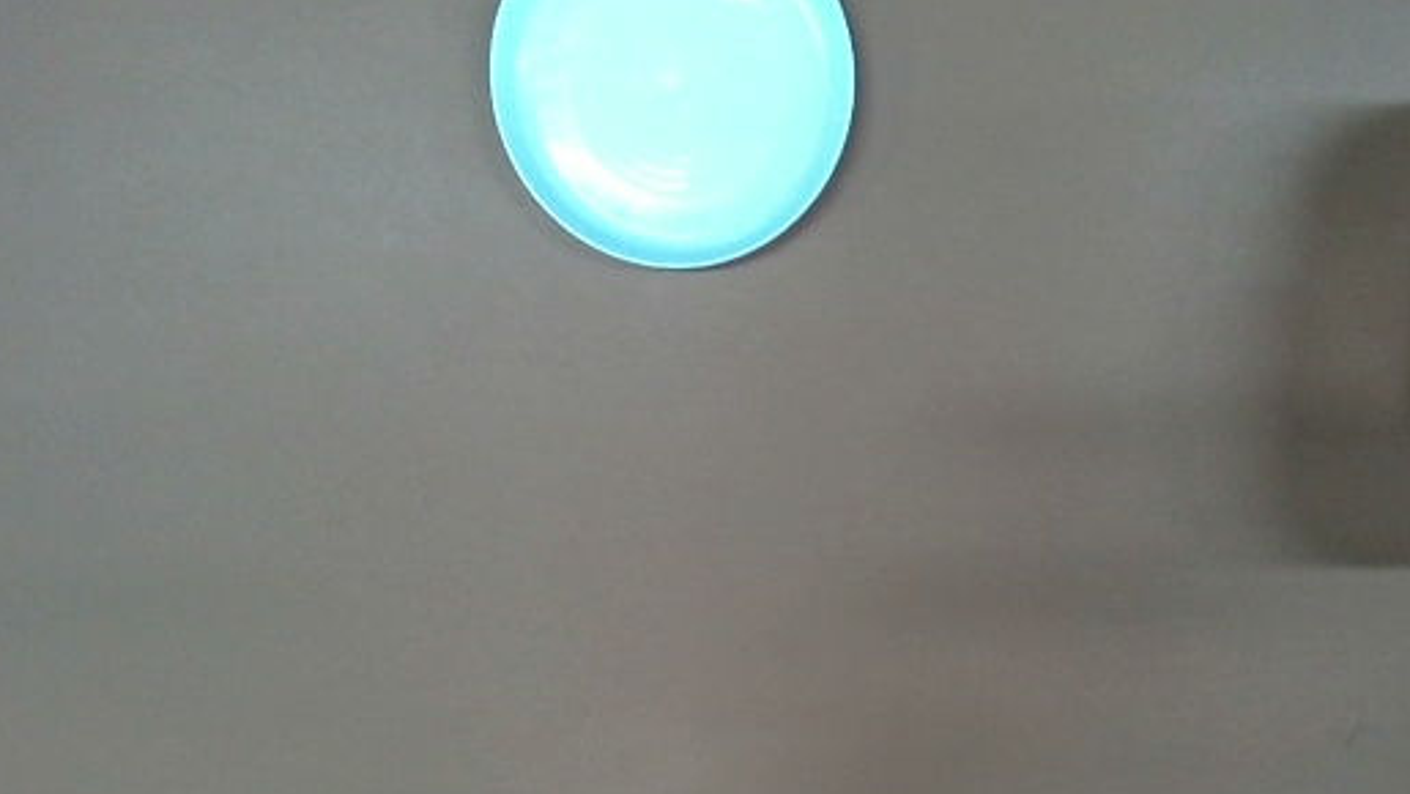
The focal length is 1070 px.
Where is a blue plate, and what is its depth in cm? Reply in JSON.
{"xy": [672, 39], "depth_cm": 54.6}
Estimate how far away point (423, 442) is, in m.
0.595
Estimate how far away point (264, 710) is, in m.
0.629
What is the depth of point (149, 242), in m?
0.567
